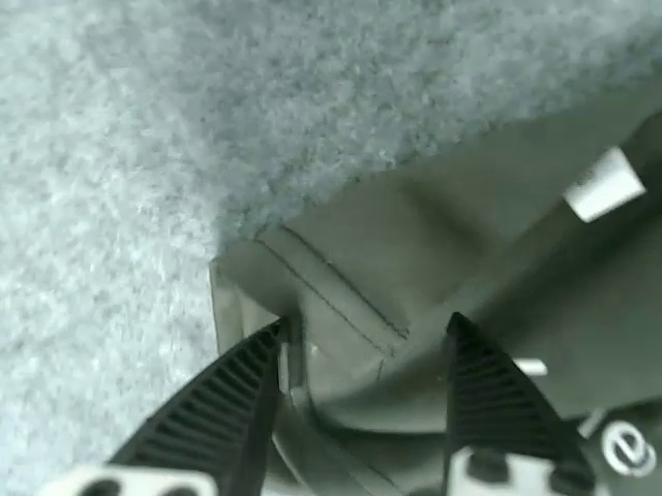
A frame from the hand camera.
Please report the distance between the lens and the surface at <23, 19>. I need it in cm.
11.1 cm.

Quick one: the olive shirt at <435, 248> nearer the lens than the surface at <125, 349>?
Yes.

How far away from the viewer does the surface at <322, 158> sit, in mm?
124 mm.

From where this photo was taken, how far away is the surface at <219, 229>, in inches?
5.2 in.

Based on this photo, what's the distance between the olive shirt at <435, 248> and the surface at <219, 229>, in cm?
6.0 cm.

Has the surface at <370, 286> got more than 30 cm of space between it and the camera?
No.

